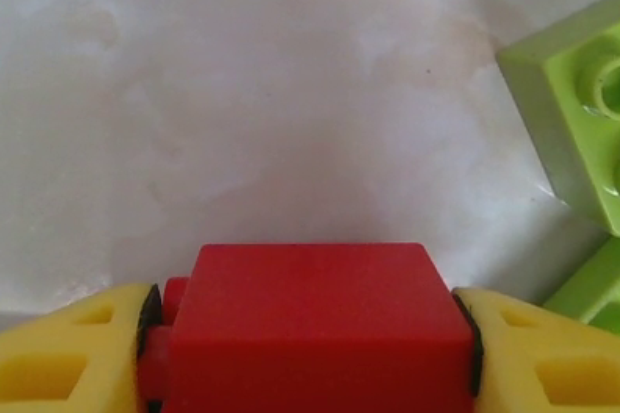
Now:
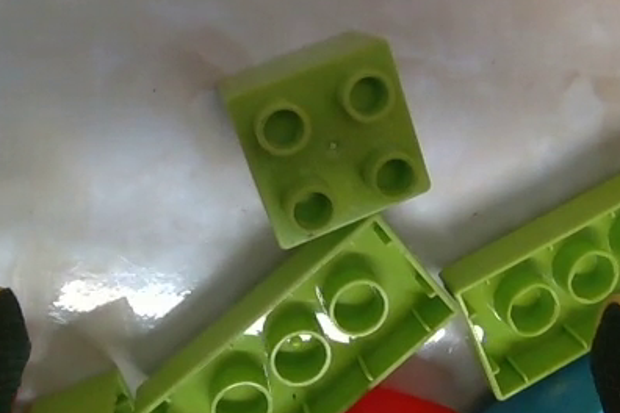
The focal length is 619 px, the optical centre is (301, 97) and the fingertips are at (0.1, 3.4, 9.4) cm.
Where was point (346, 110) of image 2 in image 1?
out of view
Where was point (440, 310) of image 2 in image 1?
out of view
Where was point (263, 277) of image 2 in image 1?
[567, 277]
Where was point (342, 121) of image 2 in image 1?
out of view
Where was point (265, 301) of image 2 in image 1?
[585, 303]
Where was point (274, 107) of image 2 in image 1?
[613, 65]
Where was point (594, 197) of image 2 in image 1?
out of view
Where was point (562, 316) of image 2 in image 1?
out of view
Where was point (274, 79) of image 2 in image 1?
[601, 33]
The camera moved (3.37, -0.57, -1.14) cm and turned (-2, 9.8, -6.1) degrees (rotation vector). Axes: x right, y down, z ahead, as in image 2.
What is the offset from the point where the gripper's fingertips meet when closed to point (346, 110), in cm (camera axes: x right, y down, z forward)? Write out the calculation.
Same point in image 1: out of view, so can't triangulate
Depth by eye ≈ 10.7 cm
Right of the camera = (x - centre x) * depth / focal length = (346 - 301) * 10.7 / 619 = 0.8 cm
Down from the camera = (y - centre y) * depth / focal length = (110 - 97) * 10.7 / 619 = 0.2 cm
Offset = (right, down, depth) - fingertips = (0.8, 0.2, 10.7) - (0.1, 3.4, 9.4) = (0.7, -3.2, 1.3) cm
Between the fingers? no
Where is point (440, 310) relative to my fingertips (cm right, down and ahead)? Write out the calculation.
Same point in image 1: out of view, so can't triangulate
Depth by eye ≈ 13.4 cm
Right of the camera = (x - centre x) * depth / focal length = (440 - 301) * 13.4 / 619 = 3.0 cm
Down from the camera = (y - centre y) * depth / focal length = (310 - 97) * 13.4 / 619 = 4.6 cm
Offset = (right, down, depth) - fingertips = (3.0, 4.6, 13.4) - (0.1, 3.4, 9.4) = (2.9, 1.2, 4.0) cm
Between the fingers? no
